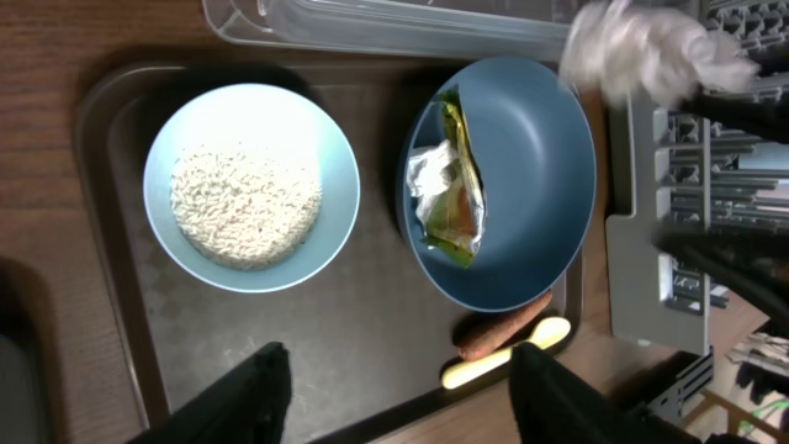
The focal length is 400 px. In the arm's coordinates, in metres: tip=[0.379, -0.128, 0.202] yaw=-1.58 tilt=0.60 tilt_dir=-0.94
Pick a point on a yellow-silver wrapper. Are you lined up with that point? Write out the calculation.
Yellow-silver wrapper: at (449, 195)
Going straight down, the gripper lands at: (257, 246)
Error right in the image ≈ 0.142 m
Error up in the image ≈ 0.031 m
Image right, in the arm's axes = (cos(yaw), sin(yaw)) = (cos(-1.58), sin(-1.58)) = (-0.009, -1.000)
Image up, in the arm's axes = (-sin(yaw), cos(yaw)) = (1.000, -0.009)
Move = error right * image right + error up * image up = 0.142 * (-0.009, -1.000) + 0.031 * (1.000, -0.009) = (0.030, -0.142) m
Target = tip + move = (0.379, -0.128) + (0.030, -0.142) = (0.409, -0.270) m
Length of the move = sqrt(0.030^2 + (-0.142)^2) = 0.145 m
Lined up (within 0.02 m)? 0.145 >= 0.02, so no
